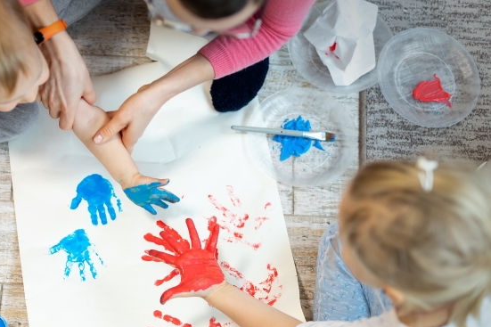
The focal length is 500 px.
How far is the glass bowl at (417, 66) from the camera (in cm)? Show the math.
Edge pixels: (377, 76), (479, 76)
True size across the view ≈ 23.6 cm
Apparent size = 479 − 377 = 102 px
Distance = focal length × true size ÷ apparent size = 500 × 23.6 ÷ 102 = 115.7 cm
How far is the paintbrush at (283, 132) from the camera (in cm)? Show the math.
Edge pixels: (232, 129), (334, 136)
True size across the view ≈ 22.5 cm
Apparent size = √((334 − 232)² + (136 − 129)²) = 102 px
Distance = focal length × true size ÷ apparent size = 500 × 22.5 ÷ 102 = 110.3 cm
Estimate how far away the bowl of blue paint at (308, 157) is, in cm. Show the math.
Edge pixels: (245, 137), (356, 136)
True size across the view ≈ 25.1 cm
Apparent size = √((356 − 245)² + (137 − 136)²) = 111 px
Distance = focal length × true size ÷ apparent size = 500 × 25.1 ÷ 111 = 113.1 cm
